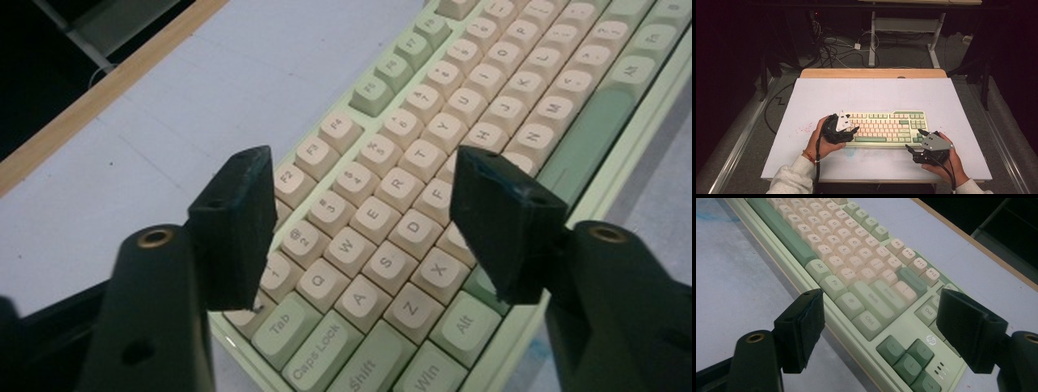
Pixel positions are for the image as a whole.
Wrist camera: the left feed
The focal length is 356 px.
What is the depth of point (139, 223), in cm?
24.1
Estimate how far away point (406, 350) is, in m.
0.132
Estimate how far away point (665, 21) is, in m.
0.174
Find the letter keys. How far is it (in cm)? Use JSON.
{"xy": [424, 147], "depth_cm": 17.0}
